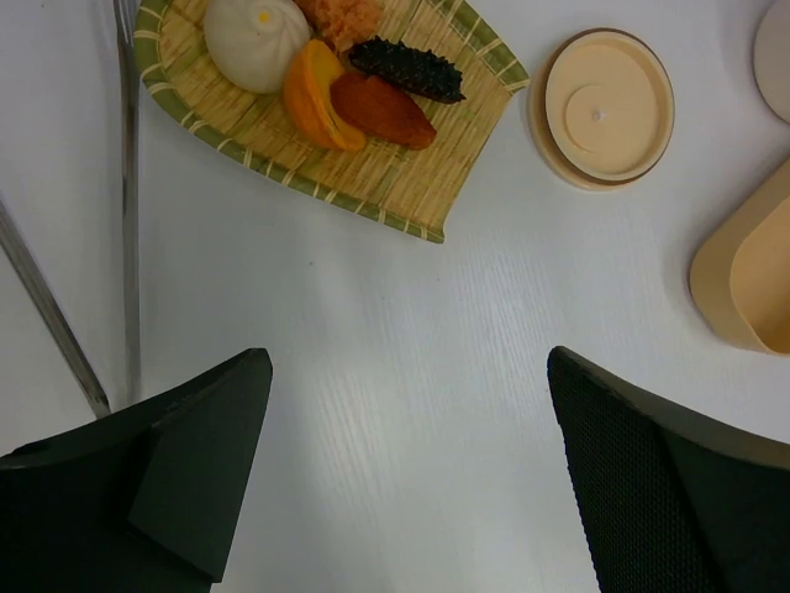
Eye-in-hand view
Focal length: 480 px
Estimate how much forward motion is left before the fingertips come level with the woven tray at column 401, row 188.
About 16.3 centimetres.

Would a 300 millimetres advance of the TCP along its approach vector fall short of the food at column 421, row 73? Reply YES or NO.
NO

